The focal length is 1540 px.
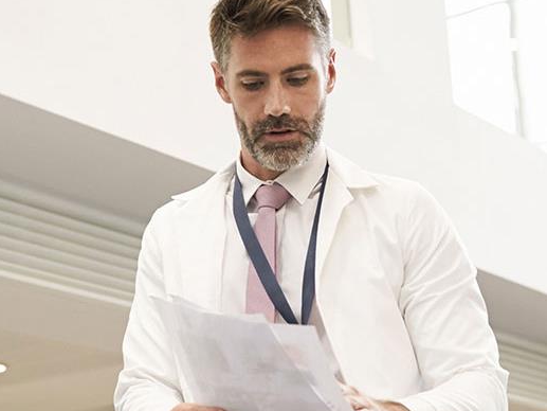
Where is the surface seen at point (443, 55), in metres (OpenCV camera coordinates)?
(0.68, -0.60, 6.17)

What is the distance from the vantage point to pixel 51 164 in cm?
447

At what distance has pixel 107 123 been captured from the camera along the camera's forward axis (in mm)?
4233

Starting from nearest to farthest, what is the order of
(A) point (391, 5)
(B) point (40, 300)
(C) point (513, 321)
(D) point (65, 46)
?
1. (D) point (65, 46)
2. (B) point (40, 300)
3. (A) point (391, 5)
4. (C) point (513, 321)

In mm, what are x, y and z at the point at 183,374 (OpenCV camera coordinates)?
(-115, 215, 1951)

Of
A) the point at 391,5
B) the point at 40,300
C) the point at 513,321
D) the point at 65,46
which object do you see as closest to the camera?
the point at 65,46

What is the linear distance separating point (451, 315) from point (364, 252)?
5.8 inches

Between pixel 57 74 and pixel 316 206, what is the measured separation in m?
2.00

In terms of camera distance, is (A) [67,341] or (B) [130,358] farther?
(A) [67,341]

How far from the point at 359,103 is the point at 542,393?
9.56 ft

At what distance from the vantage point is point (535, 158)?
683 cm

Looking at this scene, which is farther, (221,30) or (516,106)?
(516,106)

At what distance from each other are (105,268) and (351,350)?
2.97m

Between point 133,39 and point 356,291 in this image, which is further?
point 133,39

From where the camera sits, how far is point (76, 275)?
4.79 m

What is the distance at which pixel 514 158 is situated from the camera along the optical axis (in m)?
6.58

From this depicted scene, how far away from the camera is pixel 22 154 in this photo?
14.3ft

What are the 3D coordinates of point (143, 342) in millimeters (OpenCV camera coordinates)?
(-186, 196, 2194)

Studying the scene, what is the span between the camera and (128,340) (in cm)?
223

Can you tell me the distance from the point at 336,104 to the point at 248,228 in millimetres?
3130

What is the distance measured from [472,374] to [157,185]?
2.78 meters

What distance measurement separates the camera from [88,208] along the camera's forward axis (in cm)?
495

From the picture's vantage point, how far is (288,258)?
217 cm
